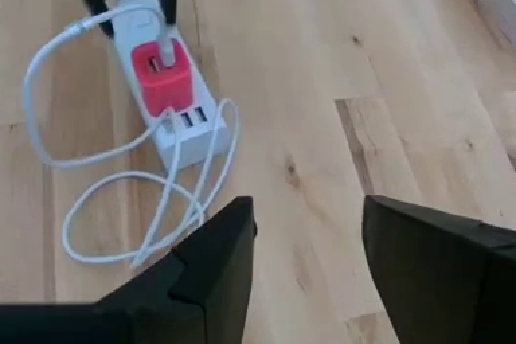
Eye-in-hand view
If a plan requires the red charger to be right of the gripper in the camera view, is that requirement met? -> no
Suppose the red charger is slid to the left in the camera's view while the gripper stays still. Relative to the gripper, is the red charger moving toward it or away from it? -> away from it
